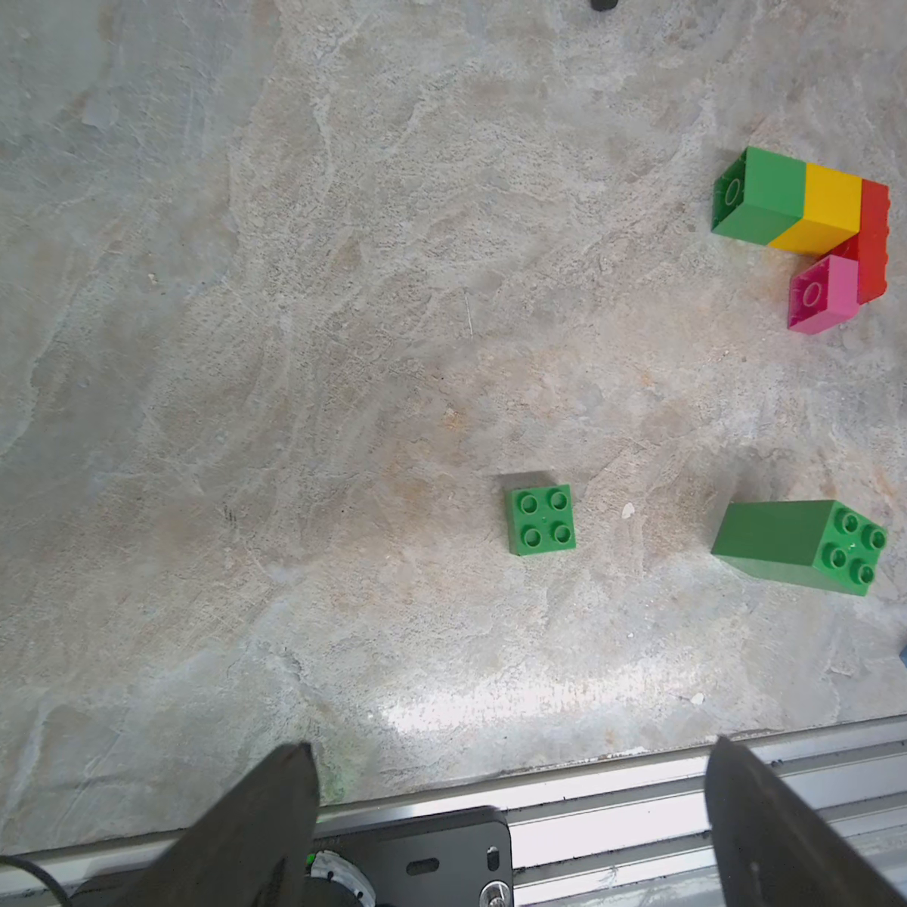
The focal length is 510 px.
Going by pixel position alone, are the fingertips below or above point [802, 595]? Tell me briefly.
The fingertips appear below point [802, 595] in the image.
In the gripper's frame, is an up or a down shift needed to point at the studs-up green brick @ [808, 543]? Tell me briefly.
You'd move down.
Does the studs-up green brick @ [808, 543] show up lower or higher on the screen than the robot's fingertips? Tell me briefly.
In the image, the studs-up green brick @ [808, 543] appears higher than the robot's fingertips.
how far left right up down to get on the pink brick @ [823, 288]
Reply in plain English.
18.2 cm to the right and 4.7 cm up to line up with the pink brick @ [823, 288].
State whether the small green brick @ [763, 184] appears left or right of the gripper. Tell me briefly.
Right.
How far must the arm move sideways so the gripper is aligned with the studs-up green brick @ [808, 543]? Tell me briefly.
From here, 13.5 cm to the right.
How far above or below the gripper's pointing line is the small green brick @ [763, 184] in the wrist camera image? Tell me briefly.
I'd say 9.7 cm up.
